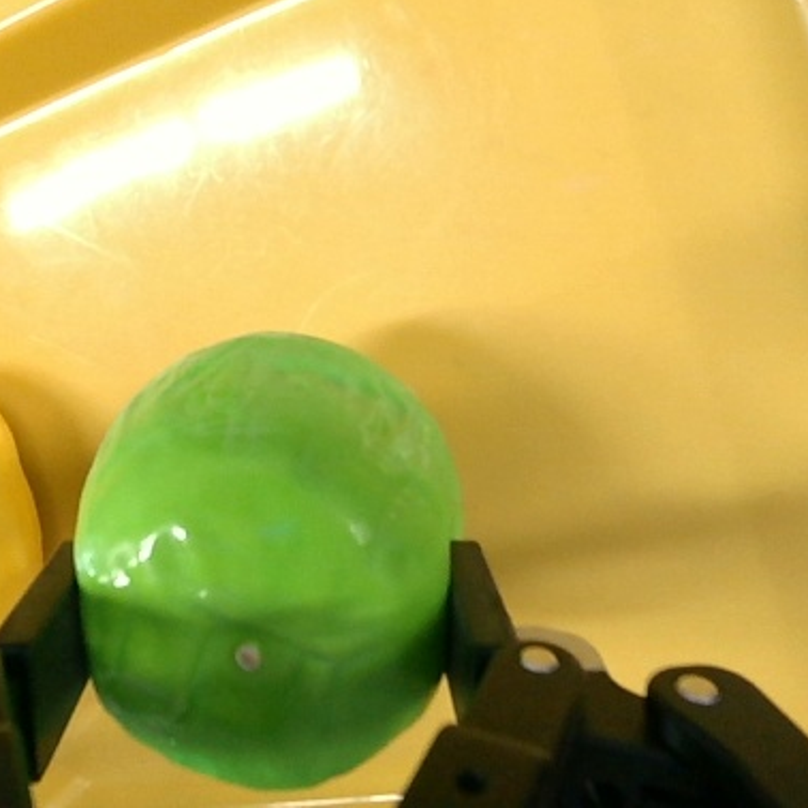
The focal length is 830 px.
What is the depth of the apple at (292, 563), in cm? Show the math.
True span ≈ 6.2 cm
Opposite edges: (75, 537), (449, 582)
Span in the image = √((449 - 75)² + (582 - 537)²) = 377 px
Depth = focal length · true span / span in the image = 830 · 6.2 / 377 = 13.6 cm
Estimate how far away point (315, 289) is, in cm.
21.1
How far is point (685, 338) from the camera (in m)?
0.186
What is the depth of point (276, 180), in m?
0.210
